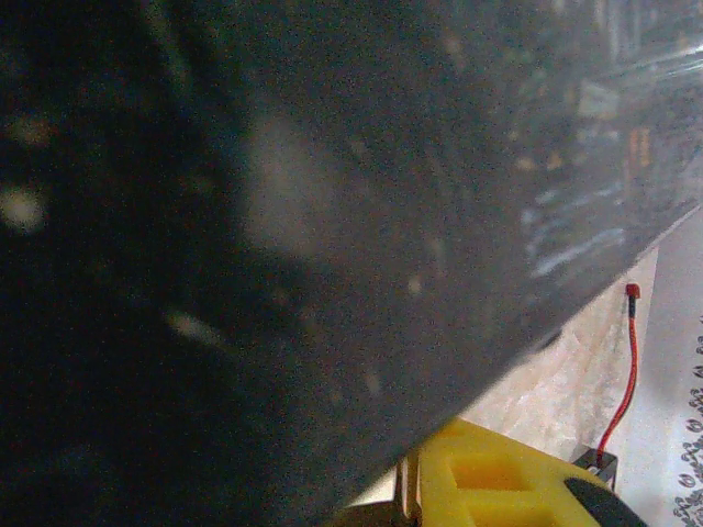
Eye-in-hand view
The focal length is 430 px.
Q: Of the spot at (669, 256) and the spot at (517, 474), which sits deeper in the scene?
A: The spot at (669, 256) is deeper.
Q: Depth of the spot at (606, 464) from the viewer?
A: Maybe 12.8 in.
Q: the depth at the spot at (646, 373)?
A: Maybe 20.1 in.
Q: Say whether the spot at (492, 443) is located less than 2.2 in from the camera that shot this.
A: No.
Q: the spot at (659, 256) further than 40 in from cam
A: No.
